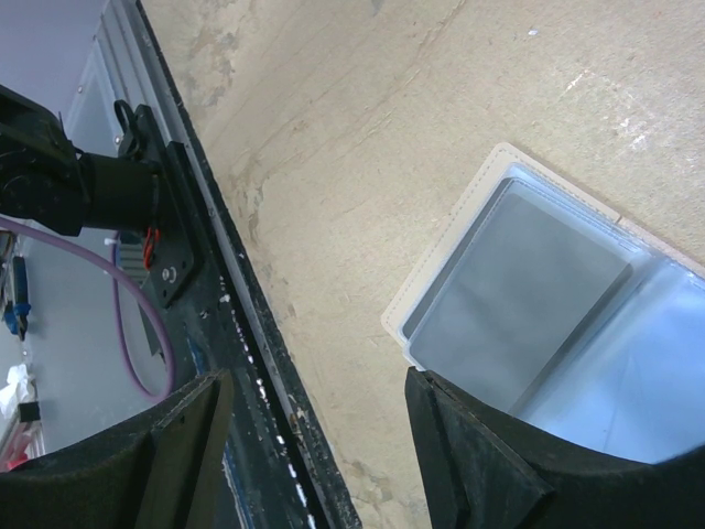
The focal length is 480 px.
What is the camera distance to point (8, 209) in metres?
0.323

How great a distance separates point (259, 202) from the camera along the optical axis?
33.1cm

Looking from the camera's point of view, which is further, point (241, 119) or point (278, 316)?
point (241, 119)

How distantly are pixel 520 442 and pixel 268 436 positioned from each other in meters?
0.255

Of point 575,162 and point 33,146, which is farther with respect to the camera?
point 33,146

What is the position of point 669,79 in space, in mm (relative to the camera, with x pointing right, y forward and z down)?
(108, 169, -63)

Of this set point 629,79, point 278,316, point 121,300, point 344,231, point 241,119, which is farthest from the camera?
point 121,300

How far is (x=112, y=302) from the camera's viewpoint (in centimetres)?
48.9

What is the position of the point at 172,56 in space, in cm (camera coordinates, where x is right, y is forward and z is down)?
(-16.8, 43.7, -19.3)

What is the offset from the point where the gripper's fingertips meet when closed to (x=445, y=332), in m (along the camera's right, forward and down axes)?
(0.053, 0.075, 0.003)

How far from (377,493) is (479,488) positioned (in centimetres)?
18.9

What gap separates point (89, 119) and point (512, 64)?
1.807ft

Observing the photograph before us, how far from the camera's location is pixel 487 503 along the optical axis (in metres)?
0.076

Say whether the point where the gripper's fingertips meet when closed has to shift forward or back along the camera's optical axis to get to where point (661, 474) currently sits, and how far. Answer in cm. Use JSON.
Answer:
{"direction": "back", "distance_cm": 10.5}

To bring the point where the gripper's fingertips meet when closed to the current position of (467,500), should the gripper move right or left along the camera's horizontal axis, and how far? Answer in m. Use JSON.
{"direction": "right", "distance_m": 0.031}

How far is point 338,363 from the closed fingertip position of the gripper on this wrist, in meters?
0.128

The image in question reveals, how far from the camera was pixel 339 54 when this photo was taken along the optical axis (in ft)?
0.920

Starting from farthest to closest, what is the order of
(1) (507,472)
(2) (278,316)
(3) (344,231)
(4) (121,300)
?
(4) (121,300) → (2) (278,316) → (3) (344,231) → (1) (507,472)

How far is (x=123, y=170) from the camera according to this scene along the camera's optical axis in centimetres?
38.5

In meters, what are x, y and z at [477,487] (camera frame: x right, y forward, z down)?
(0.021, 0.081, 0.038)

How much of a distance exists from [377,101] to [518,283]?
12.5 centimetres

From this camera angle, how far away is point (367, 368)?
25.7 cm

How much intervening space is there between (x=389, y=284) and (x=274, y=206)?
0.363 feet

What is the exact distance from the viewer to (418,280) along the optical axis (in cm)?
23.7

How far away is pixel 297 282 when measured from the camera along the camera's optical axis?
0.983 ft

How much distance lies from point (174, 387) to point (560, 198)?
0.331m

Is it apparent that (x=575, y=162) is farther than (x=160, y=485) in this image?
Yes
